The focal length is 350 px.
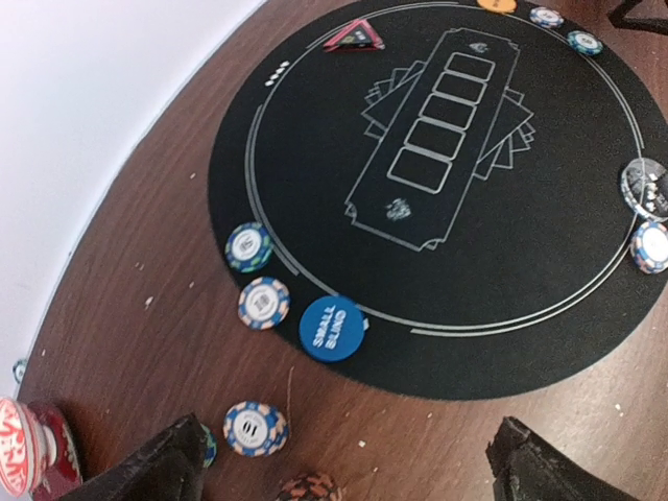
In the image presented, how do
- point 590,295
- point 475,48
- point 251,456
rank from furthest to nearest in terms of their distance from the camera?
point 475,48, point 251,456, point 590,295

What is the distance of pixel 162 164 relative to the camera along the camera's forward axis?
0.366m

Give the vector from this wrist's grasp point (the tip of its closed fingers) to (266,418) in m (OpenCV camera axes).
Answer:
(-0.055, 0.057, 0.134)

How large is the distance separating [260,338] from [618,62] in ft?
1.560

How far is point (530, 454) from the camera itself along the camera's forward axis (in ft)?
0.229

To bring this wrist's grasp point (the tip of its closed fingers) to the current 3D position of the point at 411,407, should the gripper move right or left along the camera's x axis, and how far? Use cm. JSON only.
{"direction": "right", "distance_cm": 4.6}

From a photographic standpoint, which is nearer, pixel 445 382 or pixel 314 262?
pixel 445 382

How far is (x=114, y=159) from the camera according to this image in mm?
393

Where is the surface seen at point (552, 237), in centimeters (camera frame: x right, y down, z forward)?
(16.0, -1.8, 23.7)

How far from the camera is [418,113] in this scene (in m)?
0.301

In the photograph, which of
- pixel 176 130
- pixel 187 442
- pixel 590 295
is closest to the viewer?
pixel 187 442

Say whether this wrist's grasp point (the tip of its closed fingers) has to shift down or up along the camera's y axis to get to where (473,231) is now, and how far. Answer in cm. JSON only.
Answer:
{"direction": "up", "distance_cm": 7.6}

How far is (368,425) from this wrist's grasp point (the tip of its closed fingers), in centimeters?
15.1

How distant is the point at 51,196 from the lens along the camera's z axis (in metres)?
0.334

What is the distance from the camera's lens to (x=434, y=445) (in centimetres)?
21.4

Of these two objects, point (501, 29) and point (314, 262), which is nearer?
point (314, 262)

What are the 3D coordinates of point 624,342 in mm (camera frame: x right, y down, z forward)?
(209, 61, 200)

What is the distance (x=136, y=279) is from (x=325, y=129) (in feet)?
0.799

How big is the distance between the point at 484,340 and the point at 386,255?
0.316 feet

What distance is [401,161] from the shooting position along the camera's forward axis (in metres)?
0.288

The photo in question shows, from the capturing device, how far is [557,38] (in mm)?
298

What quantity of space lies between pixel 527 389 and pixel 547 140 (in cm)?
20.9

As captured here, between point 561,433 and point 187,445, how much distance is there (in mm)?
235

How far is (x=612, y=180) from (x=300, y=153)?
0.285 m

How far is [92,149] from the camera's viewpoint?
0.360 m

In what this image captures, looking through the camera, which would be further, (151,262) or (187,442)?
(151,262)

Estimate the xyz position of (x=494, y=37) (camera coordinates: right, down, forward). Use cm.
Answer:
(16.9, -25.2, 31.6)
